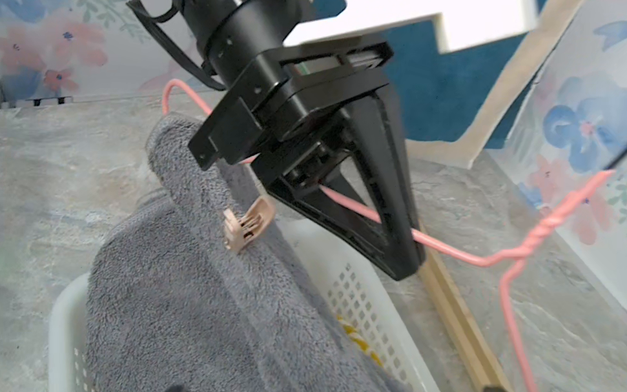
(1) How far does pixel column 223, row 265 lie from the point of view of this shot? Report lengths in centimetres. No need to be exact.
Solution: 27 cm
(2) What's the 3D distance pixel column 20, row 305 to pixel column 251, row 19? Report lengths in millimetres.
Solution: 400 mm
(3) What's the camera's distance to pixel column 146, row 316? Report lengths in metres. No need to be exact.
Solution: 0.35 m
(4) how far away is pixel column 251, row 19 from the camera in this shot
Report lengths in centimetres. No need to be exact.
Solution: 19 cm
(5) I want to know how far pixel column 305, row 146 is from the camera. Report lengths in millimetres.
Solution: 192 mm
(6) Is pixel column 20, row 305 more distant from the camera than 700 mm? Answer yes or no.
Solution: no
